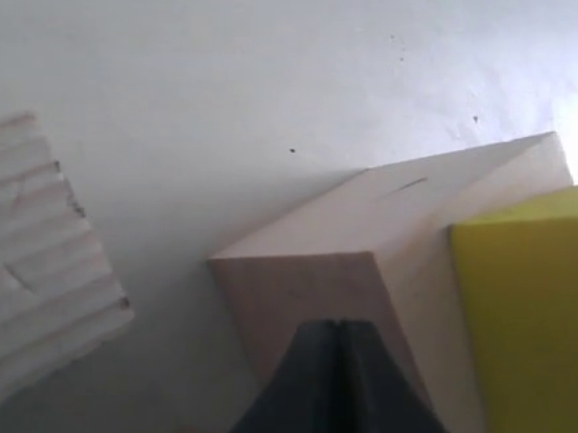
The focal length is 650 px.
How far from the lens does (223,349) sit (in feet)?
0.67

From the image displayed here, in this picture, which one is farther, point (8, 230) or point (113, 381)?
point (113, 381)

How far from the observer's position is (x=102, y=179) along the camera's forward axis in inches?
7.38

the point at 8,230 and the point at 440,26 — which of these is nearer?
the point at 8,230

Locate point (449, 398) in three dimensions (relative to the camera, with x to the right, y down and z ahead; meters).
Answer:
(0.037, 0.042, 0.148)

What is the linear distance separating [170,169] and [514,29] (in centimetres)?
19.4

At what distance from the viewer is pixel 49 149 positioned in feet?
0.43

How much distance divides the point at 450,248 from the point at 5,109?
0.12m

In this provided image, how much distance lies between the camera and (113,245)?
0.19m

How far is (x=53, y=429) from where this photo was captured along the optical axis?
0.18 m

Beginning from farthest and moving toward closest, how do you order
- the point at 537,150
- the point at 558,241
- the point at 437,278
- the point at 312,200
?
the point at 312,200
the point at 537,150
the point at 437,278
the point at 558,241

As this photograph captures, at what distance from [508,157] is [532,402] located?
66 mm

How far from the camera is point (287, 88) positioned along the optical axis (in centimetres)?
22.6

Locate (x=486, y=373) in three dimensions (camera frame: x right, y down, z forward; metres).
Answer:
(0.045, 0.036, 0.147)

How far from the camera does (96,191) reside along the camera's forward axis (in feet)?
0.61

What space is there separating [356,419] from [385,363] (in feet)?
0.05

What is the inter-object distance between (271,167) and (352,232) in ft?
0.21

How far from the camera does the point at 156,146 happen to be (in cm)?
19.7

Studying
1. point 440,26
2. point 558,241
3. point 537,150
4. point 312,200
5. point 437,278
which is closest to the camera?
point 558,241

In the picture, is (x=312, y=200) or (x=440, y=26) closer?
(x=312, y=200)

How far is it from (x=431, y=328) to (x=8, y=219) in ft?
0.30

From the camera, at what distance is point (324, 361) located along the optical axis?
99 millimetres

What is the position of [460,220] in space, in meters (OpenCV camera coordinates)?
(0.041, 0.001, 0.152)
